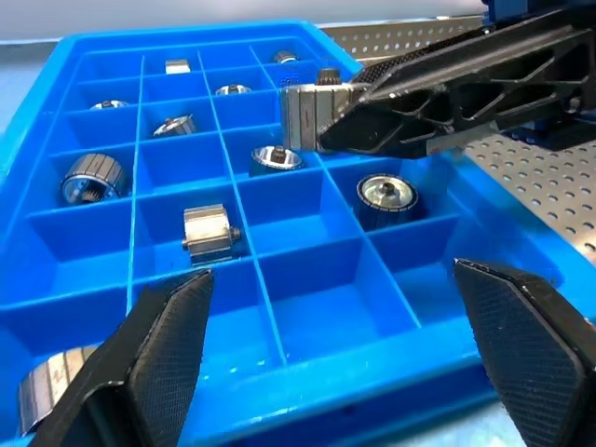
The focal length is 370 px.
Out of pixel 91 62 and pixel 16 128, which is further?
pixel 91 62

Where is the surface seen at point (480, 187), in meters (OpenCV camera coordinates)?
(0.084, -0.018, 0.169)

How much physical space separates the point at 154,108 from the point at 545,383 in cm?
27.2

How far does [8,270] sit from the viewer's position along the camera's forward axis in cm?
14.9

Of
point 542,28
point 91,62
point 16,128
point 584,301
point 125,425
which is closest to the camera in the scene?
point 125,425

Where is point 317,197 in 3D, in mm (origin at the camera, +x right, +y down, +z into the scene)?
(11, -17, 219)

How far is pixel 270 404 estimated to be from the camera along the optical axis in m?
0.099

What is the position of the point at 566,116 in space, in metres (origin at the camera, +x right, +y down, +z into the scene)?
(0.082, -0.034, 0.111)

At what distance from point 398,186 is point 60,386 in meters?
0.182

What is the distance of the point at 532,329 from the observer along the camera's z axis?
0.071 m

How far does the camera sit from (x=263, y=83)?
0.323 m

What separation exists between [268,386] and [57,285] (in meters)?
0.140

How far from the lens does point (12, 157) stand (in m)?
0.176

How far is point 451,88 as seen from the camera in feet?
0.329

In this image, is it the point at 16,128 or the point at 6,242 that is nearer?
the point at 6,242

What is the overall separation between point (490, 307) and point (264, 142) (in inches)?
7.50

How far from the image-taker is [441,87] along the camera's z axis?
10.0 cm

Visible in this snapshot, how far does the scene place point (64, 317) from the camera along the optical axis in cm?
14.3

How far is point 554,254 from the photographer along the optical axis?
0.138 metres

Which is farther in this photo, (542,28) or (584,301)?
(584,301)

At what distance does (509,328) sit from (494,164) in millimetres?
258

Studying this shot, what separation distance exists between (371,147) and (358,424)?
95 mm

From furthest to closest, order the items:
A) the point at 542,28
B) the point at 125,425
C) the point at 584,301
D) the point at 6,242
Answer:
the point at 6,242 → the point at 584,301 → the point at 542,28 → the point at 125,425
